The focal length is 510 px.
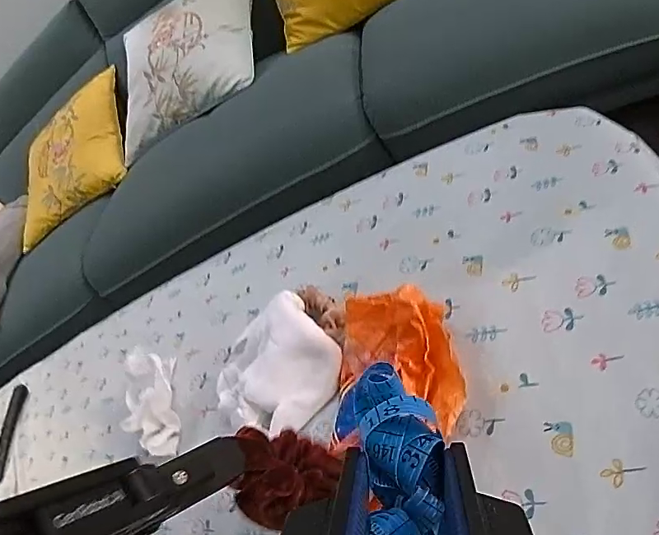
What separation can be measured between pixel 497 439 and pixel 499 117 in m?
0.624

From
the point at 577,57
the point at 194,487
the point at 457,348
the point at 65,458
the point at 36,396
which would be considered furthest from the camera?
the point at 577,57

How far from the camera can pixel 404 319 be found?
0.294m

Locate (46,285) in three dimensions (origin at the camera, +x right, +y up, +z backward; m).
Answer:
(-0.697, -0.020, -1.121)

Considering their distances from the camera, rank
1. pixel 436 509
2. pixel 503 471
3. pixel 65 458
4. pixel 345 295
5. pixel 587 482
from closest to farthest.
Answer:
pixel 436 509, pixel 587 482, pixel 503 471, pixel 345 295, pixel 65 458

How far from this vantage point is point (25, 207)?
1.387 m

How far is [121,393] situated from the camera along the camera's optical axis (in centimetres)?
47.9

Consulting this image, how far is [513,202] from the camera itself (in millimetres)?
349

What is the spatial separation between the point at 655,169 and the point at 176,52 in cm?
107.3

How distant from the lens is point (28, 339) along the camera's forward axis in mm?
1147

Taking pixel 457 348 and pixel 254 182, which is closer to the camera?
pixel 457 348

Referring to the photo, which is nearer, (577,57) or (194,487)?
(194,487)

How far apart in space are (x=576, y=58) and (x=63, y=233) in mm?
1202

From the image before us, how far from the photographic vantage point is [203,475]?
17.2cm

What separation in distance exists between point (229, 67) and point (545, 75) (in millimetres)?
660

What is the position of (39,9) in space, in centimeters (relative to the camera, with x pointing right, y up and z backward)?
(-99.1, 88.7, -135.4)

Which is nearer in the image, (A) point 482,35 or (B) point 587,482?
(B) point 587,482

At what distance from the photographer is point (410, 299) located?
0.950 feet

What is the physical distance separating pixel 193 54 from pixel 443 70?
2.003 ft

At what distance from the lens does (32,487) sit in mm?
482

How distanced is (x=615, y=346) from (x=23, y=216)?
158.5 cm

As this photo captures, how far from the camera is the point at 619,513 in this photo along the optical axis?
0.180 metres

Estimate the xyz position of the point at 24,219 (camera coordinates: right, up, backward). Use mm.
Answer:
(-932, 176, -1357)
